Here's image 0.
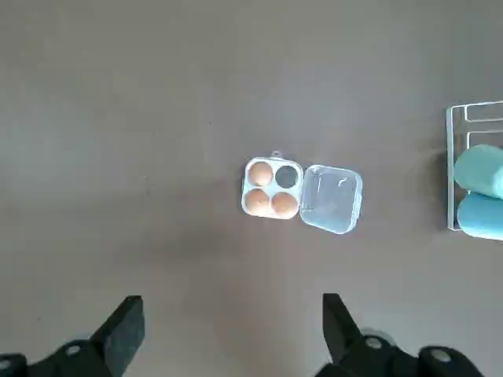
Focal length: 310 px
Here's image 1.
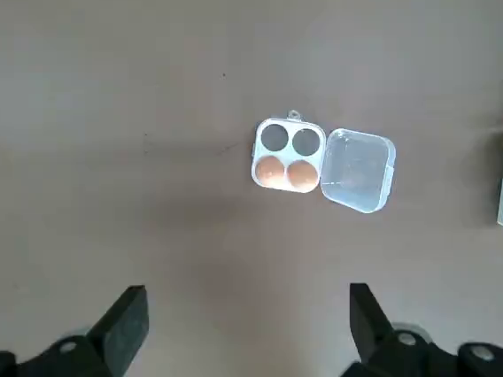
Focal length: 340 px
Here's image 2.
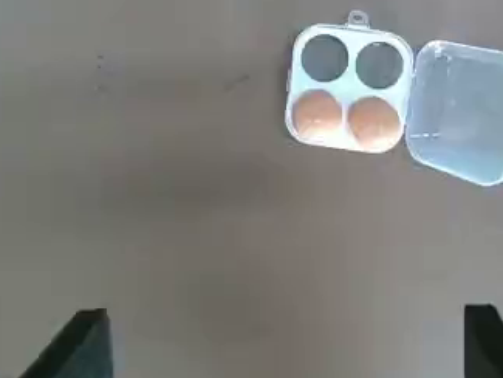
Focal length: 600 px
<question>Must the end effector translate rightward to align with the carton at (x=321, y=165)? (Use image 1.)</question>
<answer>yes</answer>
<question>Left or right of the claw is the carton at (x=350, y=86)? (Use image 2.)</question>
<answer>right</answer>
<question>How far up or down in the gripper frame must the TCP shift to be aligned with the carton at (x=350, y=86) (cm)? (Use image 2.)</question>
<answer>up: 2.6 centimetres</answer>
